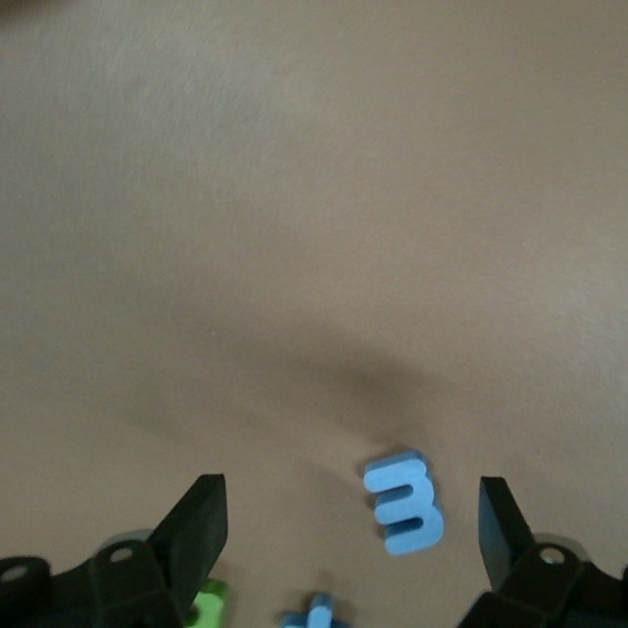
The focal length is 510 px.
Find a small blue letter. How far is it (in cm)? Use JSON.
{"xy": [404, 504], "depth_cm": 19.2}
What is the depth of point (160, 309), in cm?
18.8
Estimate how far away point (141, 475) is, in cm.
19.8
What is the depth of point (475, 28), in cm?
17.2
